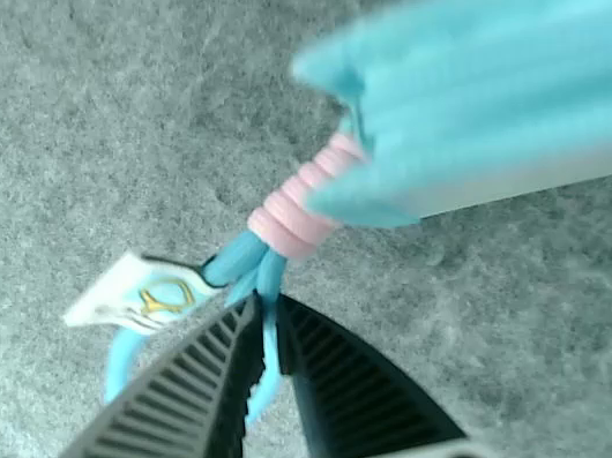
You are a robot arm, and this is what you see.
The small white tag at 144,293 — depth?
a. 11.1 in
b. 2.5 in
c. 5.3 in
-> c
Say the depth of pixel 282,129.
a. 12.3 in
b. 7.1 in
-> b
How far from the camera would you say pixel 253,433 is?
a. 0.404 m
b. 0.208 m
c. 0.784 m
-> b
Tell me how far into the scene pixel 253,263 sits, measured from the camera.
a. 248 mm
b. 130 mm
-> b
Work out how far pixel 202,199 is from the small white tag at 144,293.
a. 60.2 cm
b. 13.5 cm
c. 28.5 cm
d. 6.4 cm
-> d
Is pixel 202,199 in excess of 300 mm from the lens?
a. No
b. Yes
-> a
